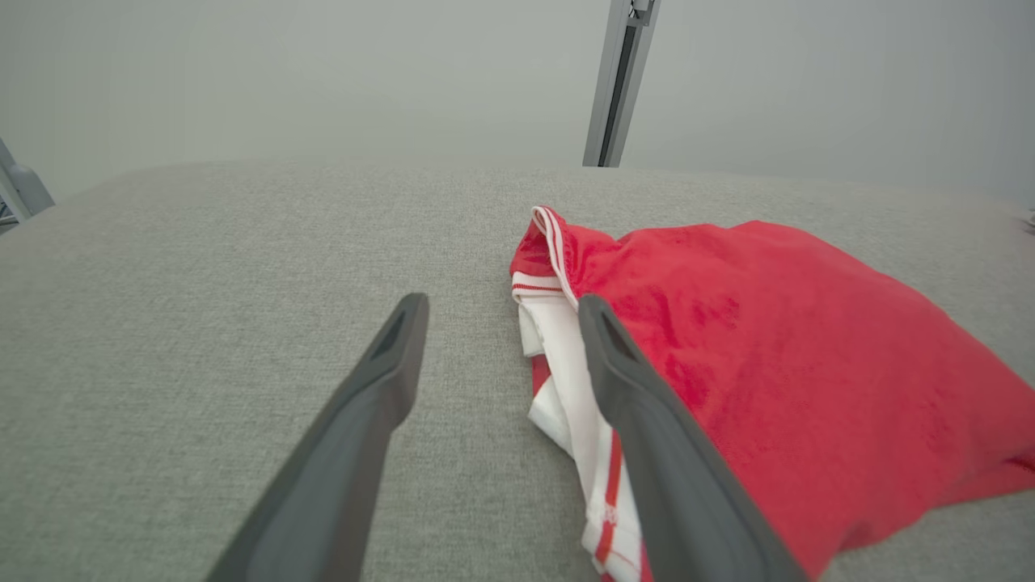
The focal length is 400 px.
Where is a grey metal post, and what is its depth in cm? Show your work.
Position in the image: (631, 57)
Opposite edges: (597, 77), (639, 86)
Size in the image = √((639 − 597)² + (86 − 77)²) = 43 px
Actual size ≈ 7.1 cm
Distance from the camera = focal length × actual size / size in the image = 400 × 7.1 / 43 = 66.0 cm
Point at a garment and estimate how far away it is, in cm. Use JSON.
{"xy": [863, 413], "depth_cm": 14.6}
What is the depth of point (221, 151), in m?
0.63
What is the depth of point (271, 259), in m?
0.23
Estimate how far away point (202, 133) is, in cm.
60.7
